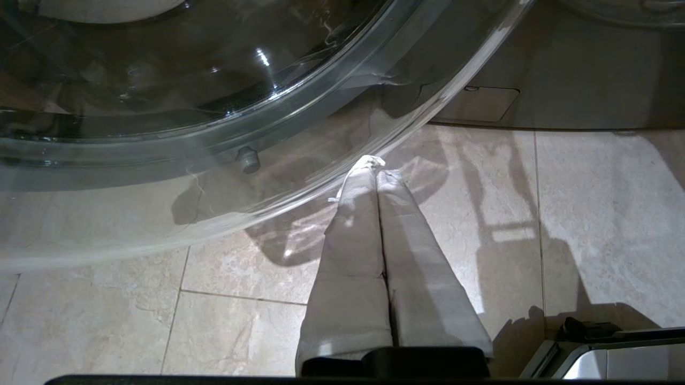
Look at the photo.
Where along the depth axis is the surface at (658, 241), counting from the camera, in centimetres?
63.8 cm
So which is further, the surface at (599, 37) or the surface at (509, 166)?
The surface at (509, 166)
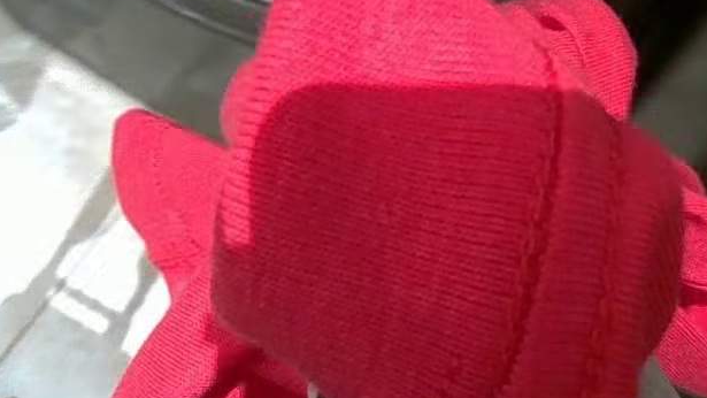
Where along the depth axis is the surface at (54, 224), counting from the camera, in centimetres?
90.0 cm
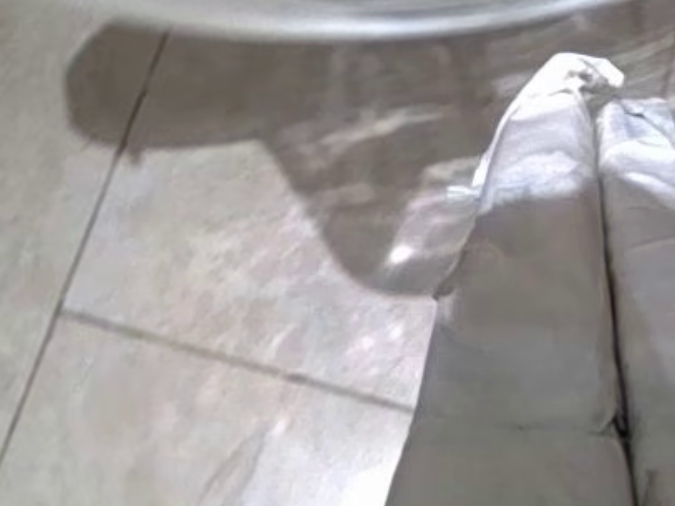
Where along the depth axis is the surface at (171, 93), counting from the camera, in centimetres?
74.5 cm
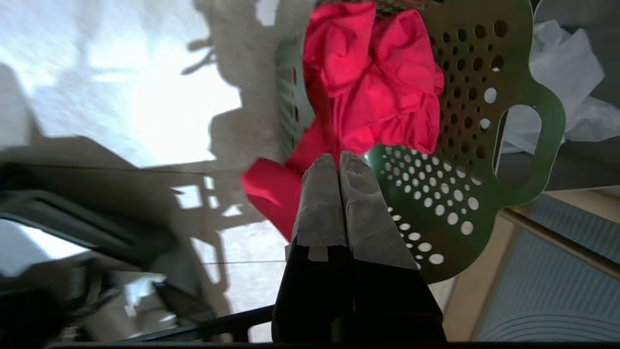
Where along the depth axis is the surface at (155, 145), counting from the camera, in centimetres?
57.5 cm
